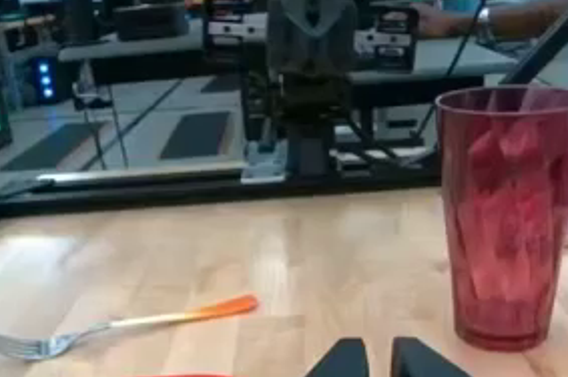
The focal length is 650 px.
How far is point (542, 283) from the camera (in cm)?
41.6
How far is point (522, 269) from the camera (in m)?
0.41
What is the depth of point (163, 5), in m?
1.17
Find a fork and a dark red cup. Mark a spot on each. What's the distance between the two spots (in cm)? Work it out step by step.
Fork: at (35, 349), depth ~ 47.2 cm
Dark red cup: at (510, 127), depth ~ 36.8 cm
Gap in the image plane ~ 34.5 cm
Depth gap = 47.2 - 36.8 = 10.4 cm
Distance = sqrt(gap in the image plane**2 + depth gap**2) = sqrt(34.5**2 + 10.4**2) = 36.0 cm
